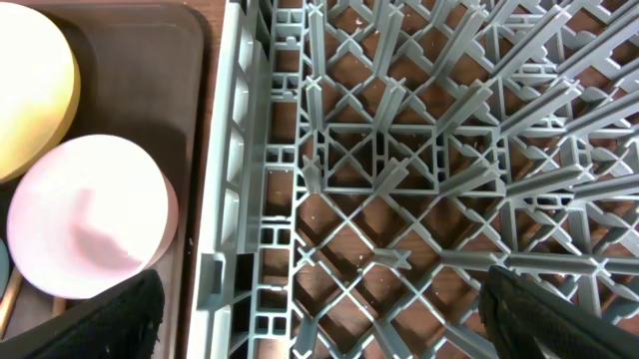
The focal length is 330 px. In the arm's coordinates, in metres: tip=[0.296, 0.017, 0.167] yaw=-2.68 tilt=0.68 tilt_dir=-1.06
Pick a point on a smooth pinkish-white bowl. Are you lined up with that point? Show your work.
Smooth pinkish-white bowl: pixel (92, 220)
Going straight down, the gripper lands at: (325, 273)
Offset right in the picture ≈ -0.200 m
Offset up in the picture ≈ 0.041 m
Picture right, in the arm's axes = (cos(yaw), sin(yaw)) = (cos(-2.68), sin(-2.68)) = (-0.895, -0.445)
Picture up, in the arm's axes = (-sin(yaw), cos(yaw)) = (0.445, -0.895)
Move = offset right × picture right + offset up × picture up = -0.200 × (-0.895, -0.445) + 0.041 × (0.445, -0.895) = (0.197, 0.052) m
Target = tip + move = (0.296, 0.017) + (0.197, 0.052) = (0.493, 0.069) m
Distance to move = √(0.197² + 0.052²) = 0.204 m
Lined up (within 0.02 m)? 0.204 ≥ 0.02, so no
